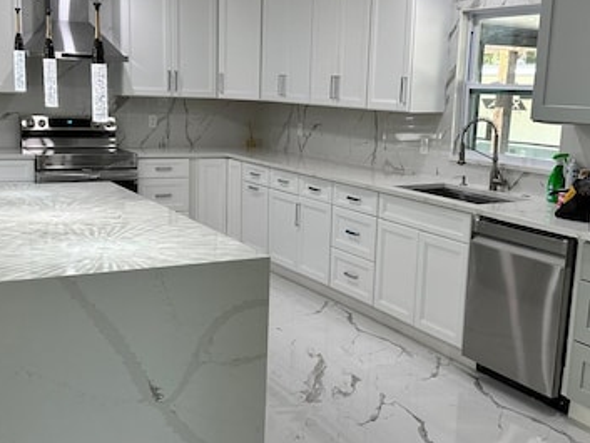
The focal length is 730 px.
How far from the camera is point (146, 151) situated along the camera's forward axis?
6.11 m

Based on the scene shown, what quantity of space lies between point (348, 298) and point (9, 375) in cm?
290

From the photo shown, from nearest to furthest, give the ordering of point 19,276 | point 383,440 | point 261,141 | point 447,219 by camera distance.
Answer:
point 19,276
point 383,440
point 447,219
point 261,141

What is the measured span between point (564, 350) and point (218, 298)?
1666 mm

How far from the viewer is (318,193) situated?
194 inches

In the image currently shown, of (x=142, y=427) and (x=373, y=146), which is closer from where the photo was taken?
(x=142, y=427)

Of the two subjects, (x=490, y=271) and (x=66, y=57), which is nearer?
(x=490, y=271)

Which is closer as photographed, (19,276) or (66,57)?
(19,276)

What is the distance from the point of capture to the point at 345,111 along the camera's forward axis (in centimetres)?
563

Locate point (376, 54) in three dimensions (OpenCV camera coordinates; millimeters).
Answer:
(535, -1089, 4744)

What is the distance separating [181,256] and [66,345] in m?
0.46

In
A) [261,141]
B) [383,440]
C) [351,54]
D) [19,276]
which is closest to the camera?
[19,276]

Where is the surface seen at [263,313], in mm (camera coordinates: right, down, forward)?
(-106, 309, 2459)

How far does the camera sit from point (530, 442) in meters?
3.03

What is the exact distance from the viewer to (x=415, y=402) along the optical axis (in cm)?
339

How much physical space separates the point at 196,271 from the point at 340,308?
258cm

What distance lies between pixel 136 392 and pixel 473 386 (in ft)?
6.23

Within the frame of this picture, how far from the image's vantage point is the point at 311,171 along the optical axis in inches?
198

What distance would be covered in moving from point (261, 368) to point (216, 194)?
142 inches

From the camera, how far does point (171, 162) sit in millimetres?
5788

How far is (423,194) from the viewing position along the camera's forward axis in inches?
157

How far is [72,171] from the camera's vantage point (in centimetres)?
538

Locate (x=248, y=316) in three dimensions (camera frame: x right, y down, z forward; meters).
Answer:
(-0.16, 0.32, 2.45)
